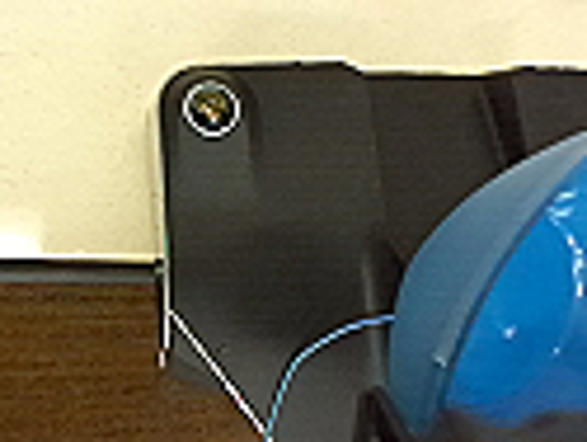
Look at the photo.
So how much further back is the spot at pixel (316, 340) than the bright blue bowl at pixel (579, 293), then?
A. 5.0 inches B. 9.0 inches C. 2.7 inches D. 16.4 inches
B
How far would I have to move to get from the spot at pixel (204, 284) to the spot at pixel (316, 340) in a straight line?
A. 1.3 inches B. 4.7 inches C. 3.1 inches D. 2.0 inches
B
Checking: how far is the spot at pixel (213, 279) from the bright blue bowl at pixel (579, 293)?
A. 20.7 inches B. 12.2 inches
B
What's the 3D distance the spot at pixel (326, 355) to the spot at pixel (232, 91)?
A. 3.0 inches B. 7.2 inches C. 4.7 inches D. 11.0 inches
D
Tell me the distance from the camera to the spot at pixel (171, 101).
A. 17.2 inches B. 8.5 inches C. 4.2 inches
A
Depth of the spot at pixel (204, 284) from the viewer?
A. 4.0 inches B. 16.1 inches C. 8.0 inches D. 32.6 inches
B
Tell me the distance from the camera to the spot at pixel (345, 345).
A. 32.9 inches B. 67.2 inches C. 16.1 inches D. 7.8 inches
C
